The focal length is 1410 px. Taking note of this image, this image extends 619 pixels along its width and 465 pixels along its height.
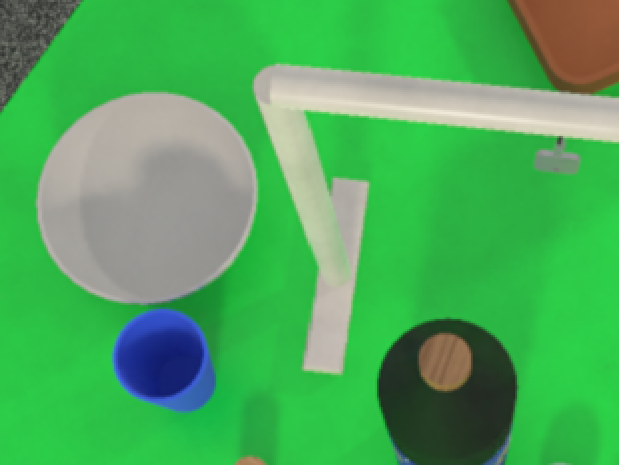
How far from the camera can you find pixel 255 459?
106.9 cm

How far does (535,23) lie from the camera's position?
3.904 ft

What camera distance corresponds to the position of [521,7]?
3.838 ft

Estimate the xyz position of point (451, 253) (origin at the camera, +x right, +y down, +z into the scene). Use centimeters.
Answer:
(11.5, 1.7, 114.0)

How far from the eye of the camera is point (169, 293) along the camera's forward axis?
1124 mm

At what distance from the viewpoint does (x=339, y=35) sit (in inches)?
47.60

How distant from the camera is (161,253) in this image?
116.2 cm

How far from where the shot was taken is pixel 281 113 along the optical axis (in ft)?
2.584

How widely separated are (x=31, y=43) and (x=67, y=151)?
3.849 feet

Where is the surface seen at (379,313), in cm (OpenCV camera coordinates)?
(5.6, 6.5, 113.1)

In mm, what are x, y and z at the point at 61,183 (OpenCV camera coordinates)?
(-200, -39, 1153)

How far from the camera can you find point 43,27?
2.280 metres

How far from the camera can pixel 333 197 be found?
3.781 feet

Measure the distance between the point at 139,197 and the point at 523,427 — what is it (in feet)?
1.208
